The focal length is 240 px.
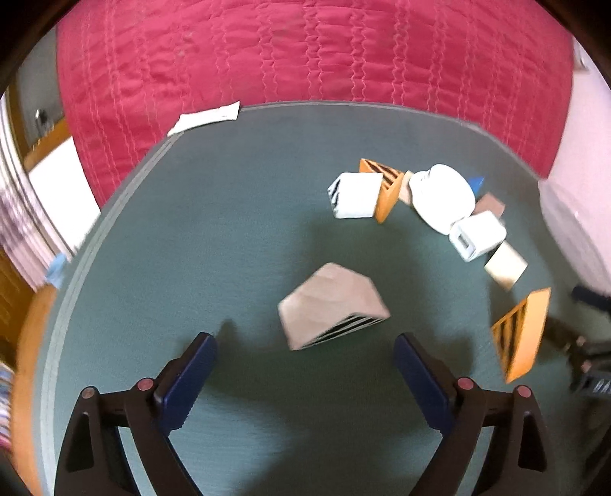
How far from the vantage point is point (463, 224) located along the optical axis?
14.8cm

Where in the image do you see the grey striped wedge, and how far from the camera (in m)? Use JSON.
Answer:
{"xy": [331, 305], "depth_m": 0.109}

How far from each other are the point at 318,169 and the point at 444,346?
198mm

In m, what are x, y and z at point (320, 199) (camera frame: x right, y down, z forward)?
(0.012, -0.059, 0.197)

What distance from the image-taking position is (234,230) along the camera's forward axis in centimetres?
17.6

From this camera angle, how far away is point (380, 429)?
0.09 metres

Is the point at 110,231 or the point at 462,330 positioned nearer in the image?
the point at 462,330

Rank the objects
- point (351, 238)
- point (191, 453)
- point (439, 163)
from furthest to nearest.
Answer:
1. point (439, 163)
2. point (351, 238)
3. point (191, 453)

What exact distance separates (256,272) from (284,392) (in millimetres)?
78

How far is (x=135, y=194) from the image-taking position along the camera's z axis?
22.5cm

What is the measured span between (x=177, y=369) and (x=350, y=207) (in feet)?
0.49

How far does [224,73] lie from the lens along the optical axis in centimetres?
36.3

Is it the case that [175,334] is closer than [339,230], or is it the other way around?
[175,334]

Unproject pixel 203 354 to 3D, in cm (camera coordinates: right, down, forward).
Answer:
(-4.7, 4.0, 9.6)

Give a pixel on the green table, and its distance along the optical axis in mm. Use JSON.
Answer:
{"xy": [237, 229], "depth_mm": 176}

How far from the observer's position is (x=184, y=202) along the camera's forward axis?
0.20 m

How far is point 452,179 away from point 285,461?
0.23 meters

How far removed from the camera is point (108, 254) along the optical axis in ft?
0.55

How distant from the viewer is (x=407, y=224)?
6.96 inches
